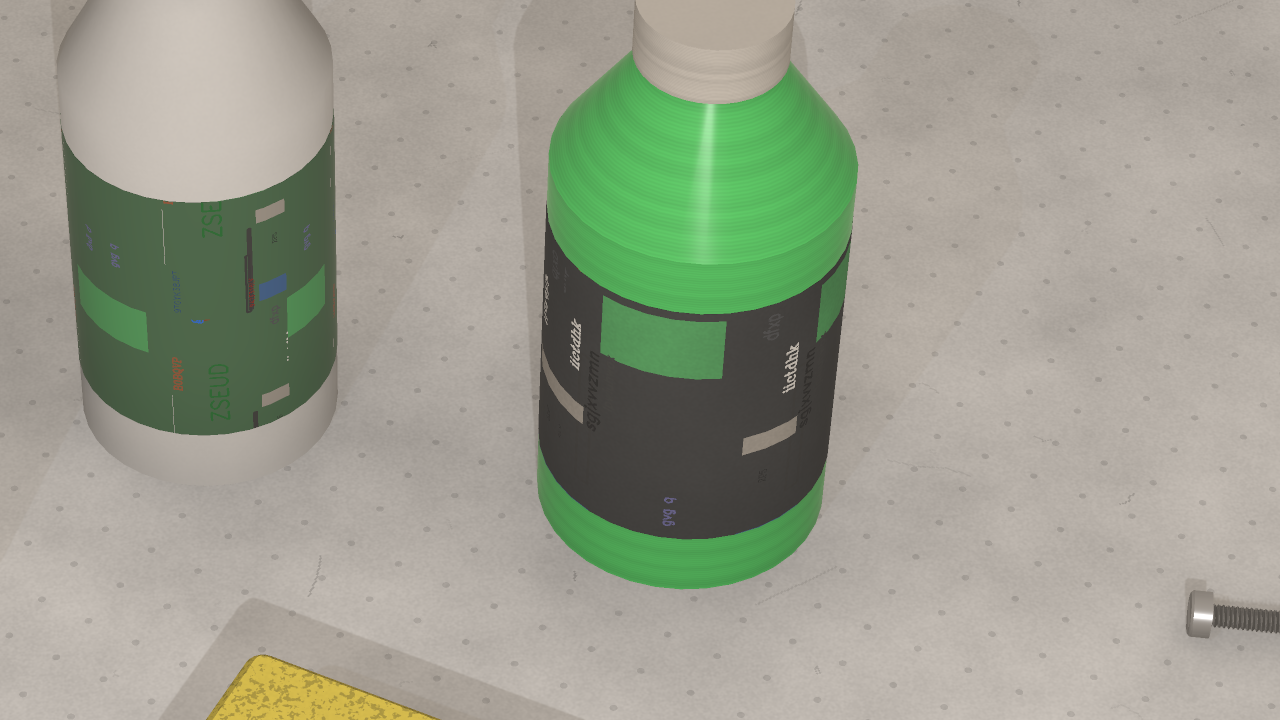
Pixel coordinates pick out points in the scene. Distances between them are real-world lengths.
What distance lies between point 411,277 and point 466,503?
70 millimetres

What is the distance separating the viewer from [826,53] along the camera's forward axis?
0.926 m

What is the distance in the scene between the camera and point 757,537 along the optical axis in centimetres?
79.6

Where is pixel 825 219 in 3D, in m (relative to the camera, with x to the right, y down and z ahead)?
(0.035, -0.027, 0.747)

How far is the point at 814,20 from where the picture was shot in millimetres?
935

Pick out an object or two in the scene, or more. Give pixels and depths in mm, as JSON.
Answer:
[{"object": "bottle", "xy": [693, 299], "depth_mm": 745}]

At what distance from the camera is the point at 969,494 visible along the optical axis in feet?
2.704

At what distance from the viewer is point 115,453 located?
820 millimetres

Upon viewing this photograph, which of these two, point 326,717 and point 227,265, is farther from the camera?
point 227,265

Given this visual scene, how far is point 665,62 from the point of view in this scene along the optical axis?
0.727m

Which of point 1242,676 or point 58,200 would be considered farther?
point 58,200

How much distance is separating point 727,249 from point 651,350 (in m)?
0.030

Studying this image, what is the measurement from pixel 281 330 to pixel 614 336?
7.7cm

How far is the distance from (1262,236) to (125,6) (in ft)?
0.915

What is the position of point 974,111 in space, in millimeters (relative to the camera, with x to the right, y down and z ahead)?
(78, -58, 913)

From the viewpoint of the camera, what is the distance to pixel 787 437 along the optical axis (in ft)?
2.560

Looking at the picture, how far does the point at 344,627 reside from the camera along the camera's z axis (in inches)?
31.10

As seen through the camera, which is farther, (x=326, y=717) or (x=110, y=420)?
(x=110, y=420)
